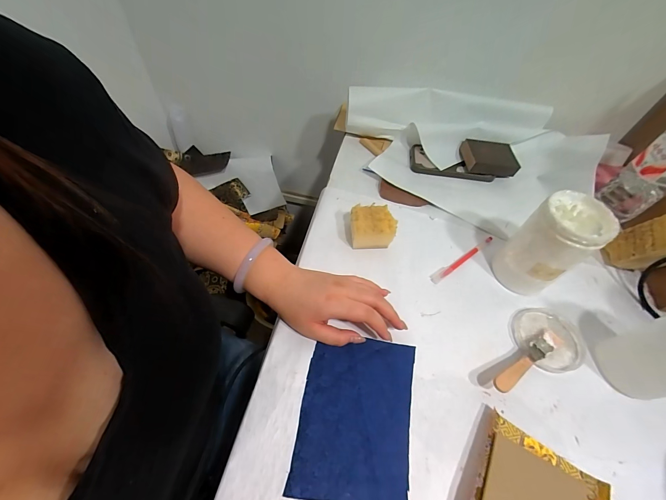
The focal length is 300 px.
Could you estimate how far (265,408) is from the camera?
34.5cm

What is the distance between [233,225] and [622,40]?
684mm

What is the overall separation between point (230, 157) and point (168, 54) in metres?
0.283

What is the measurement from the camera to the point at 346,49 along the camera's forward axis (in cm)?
47.2

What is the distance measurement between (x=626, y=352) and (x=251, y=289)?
1.565 feet

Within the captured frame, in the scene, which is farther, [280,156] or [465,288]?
[280,156]

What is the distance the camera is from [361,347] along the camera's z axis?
0.393 m

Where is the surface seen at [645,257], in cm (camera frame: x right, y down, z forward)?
(46.6, 1.1, 45.1)

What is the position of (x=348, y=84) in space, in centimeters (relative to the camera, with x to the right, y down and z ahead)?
(3.1, -33.0, 60.5)

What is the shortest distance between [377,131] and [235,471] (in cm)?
59.9

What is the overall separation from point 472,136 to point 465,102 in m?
0.071

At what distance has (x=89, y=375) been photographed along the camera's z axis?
7.18 inches

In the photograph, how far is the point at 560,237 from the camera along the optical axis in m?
0.366

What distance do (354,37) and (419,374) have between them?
0.461m

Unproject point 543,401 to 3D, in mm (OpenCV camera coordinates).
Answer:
(260, 187, 373)

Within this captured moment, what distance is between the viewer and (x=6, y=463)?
154mm

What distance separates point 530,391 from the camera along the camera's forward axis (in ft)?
1.241

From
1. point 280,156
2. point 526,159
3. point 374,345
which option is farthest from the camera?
point 280,156

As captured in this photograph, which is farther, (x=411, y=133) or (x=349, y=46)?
(x=411, y=133)

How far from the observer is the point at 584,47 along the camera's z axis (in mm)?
494

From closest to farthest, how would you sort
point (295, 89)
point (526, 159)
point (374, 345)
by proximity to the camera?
1. point (374, 345)
2. point (526, 159)
3. point (295, 89)

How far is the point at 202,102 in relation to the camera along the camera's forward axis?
73.9 cm

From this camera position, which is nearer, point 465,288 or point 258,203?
point 465,288
